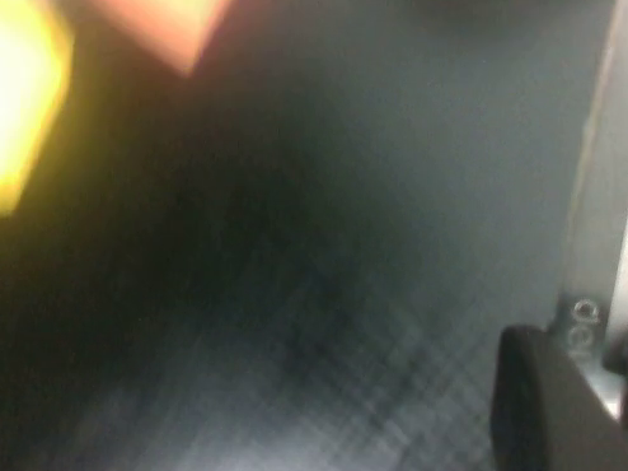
[request] The surface at [14, 369] is how far from the camera (cm)? No need to be exact.
[reply] It's roughly 19 cm from the lens.
[request] Tell me: the surface at [60, 388] or the surface at [519, 74], which is nearer the camera?
[reply] The surface at [60, 388] is closest.
[request] Please report the distance between the lens and the surface at [65, 446]. Report lengths in cm. No need to be exact.
[reply] About 20 cm.
